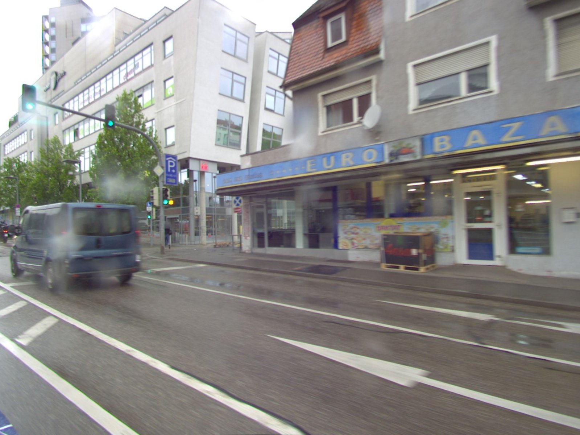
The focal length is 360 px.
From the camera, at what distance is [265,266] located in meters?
11.6

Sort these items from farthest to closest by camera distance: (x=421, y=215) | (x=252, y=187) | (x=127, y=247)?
(x=252, y=187) > (x=421, y=215) > (x=127, y=247)

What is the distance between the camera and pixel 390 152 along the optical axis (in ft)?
33.1

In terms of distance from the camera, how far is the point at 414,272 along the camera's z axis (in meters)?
9.91

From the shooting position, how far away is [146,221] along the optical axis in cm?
832

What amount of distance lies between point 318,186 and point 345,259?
268cm

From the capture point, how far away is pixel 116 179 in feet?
84.2

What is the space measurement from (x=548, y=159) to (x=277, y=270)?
7134mm

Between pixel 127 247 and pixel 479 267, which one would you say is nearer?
pixel 127 247

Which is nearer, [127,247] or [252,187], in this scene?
[127,247]

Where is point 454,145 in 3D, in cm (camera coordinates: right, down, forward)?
(395, -168, 909)

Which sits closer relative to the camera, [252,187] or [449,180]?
[449,180]

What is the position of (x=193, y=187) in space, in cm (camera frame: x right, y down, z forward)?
(-877, -258, 3200)

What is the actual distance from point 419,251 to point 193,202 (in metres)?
25.2

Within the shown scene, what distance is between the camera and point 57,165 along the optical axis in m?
39.1

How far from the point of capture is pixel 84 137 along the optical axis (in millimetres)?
43011

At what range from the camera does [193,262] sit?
13499 millimetres

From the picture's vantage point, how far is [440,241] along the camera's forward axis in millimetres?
10715

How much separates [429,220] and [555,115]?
12.9ft

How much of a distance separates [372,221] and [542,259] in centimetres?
451

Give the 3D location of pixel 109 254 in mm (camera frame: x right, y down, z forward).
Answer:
(-3653, 733, 7053)

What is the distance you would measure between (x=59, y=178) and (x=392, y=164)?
132 ft

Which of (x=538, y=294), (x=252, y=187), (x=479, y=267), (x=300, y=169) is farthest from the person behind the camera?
(x=252, y=187)
